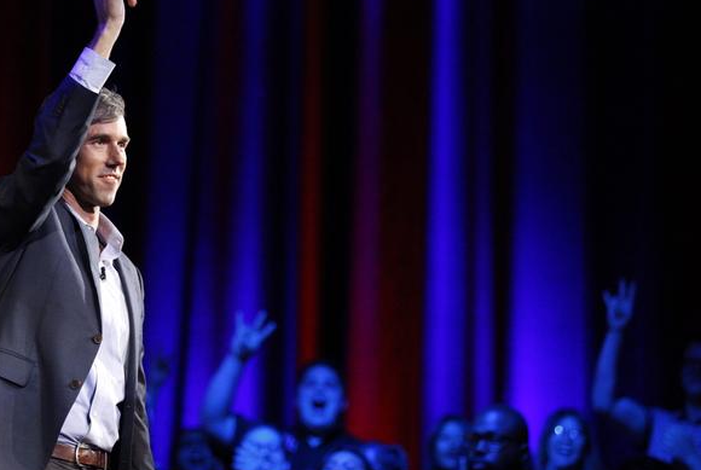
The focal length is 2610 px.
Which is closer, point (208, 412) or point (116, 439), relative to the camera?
point (116, 439)

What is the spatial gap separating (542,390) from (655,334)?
591mm

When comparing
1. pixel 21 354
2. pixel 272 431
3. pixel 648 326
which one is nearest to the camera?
pixel 21 354

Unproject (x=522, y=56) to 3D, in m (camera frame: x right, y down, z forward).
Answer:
(0.83, -0.86, 12.51)

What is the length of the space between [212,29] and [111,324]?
353 inches

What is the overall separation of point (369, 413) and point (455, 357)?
483 mm

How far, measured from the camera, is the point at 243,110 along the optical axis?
12.8m

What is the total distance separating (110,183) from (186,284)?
8494 mm

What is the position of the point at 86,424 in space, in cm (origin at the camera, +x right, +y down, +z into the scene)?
(-40, 29, 394)

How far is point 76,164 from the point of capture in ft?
13.8

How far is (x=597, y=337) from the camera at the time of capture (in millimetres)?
12118

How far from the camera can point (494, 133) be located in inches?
497

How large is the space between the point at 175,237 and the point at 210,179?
1.19 ft

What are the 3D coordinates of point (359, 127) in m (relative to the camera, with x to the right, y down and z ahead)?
(0.04, -0.53, 12.75)

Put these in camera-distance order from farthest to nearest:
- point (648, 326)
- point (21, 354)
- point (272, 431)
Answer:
point (648, 326)
point (272, 431)
point (21, 354)

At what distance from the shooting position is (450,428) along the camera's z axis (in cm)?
949

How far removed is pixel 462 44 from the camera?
42.1ft

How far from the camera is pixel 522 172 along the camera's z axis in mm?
12327

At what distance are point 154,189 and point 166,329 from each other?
0.71m

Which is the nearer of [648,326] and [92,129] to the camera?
[92,129]

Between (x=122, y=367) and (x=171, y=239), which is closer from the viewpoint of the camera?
(x=122, y=367)

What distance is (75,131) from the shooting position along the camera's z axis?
3.83 metres

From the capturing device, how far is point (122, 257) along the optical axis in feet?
14.4
